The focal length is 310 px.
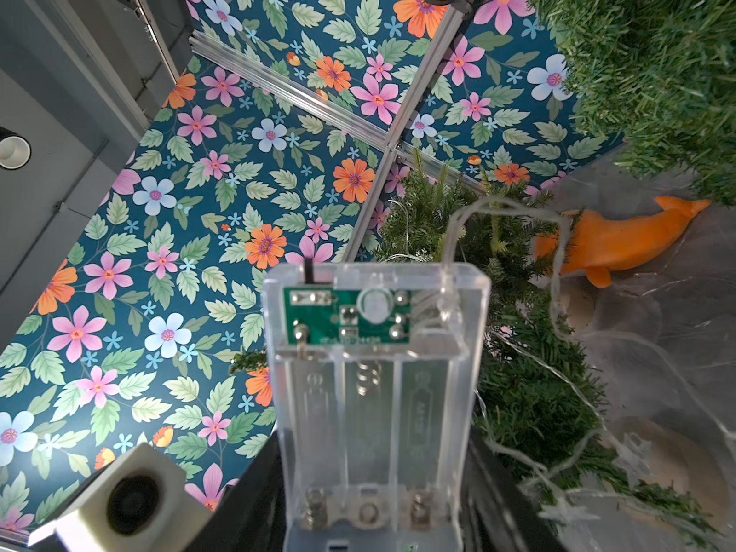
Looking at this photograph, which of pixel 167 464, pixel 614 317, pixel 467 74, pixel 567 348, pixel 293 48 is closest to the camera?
pixel 167 464

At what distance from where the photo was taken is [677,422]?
1.168 ft

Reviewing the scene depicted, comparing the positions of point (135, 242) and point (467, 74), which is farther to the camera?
point (135, 242)

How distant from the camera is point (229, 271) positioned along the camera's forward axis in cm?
71.6

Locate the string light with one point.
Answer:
(448, 239)

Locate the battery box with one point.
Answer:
[378,382]

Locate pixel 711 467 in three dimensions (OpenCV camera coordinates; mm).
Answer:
(338, 176, 310)

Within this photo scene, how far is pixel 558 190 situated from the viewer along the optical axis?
72.5 cm

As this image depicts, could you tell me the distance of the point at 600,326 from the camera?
1.612 feet

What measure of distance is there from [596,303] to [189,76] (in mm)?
999

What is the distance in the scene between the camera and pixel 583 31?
254 millimetres

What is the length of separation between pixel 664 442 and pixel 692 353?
119 millimetres

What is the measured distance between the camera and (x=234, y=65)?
0.766 m

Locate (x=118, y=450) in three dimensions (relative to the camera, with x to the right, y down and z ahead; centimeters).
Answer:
(-49.1, 32.0, 61.1)

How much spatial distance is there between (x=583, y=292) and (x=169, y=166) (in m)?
0.889

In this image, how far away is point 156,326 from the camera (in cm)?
66.2

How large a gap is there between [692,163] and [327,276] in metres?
0.396

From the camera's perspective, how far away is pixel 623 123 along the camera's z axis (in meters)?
0.282

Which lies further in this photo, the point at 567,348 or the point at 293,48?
the point at 293,48
